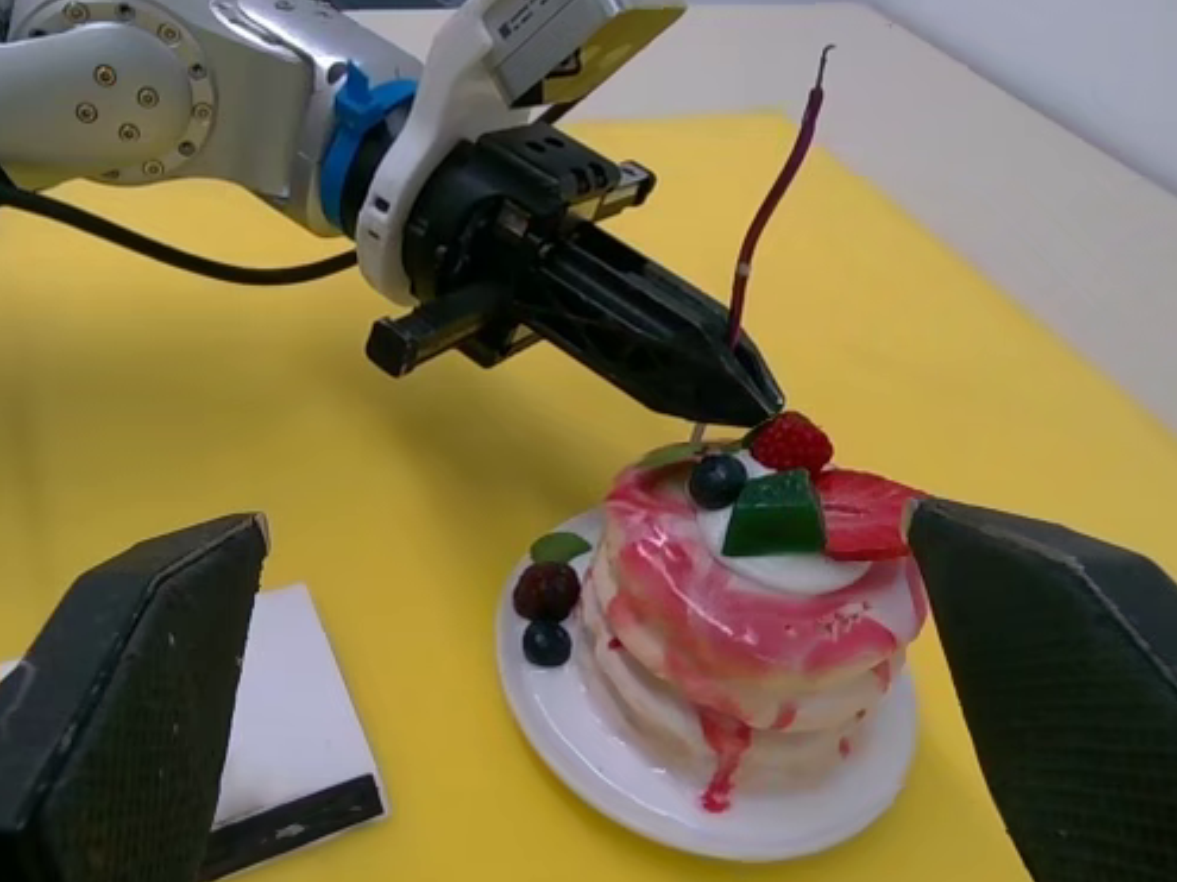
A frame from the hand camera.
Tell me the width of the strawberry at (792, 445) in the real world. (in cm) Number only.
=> 1.6
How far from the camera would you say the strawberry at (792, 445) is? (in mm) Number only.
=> 216
